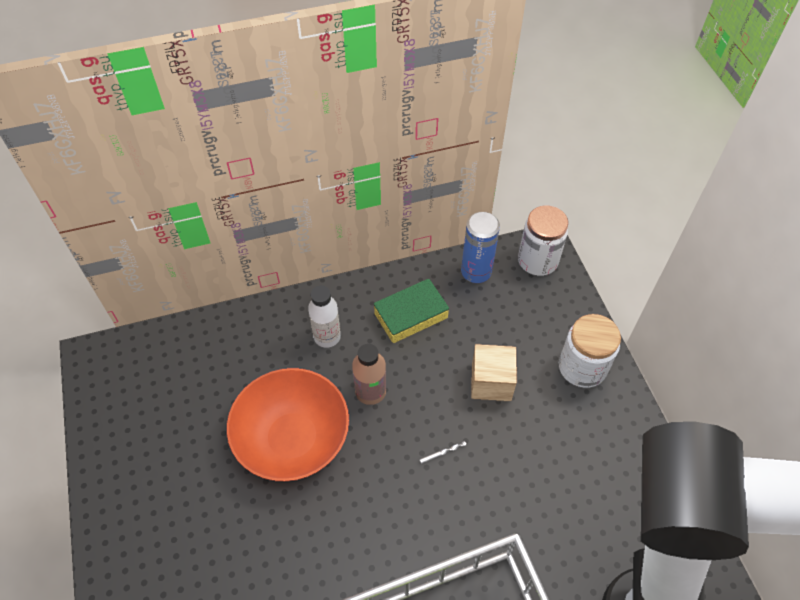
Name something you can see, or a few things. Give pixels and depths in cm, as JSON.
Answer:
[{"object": "can", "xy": [480, 247], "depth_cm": 120.9}]

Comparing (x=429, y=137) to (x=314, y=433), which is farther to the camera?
(x=429, y=137)

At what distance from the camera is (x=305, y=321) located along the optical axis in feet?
4.118

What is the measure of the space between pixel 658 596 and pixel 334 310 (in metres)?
0.595

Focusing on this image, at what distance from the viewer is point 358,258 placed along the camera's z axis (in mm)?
1787

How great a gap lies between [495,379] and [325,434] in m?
0.268

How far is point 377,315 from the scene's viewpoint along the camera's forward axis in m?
1.248

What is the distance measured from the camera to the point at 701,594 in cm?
88.3

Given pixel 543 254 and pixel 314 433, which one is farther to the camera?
pixel 543 254

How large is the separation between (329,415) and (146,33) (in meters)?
1.994

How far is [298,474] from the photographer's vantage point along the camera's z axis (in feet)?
3.553

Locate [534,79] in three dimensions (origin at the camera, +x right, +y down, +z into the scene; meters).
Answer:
(0.444, -0.727, 2.491)

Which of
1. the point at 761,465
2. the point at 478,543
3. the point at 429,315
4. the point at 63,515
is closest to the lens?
the point at 761,465

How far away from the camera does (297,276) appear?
5.823ft

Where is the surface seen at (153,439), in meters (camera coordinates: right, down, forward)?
(-0.372, 0.211, 1.140)

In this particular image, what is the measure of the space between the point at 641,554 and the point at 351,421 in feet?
1.496

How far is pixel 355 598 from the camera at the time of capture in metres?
0.925

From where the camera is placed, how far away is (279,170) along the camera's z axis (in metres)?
1.476
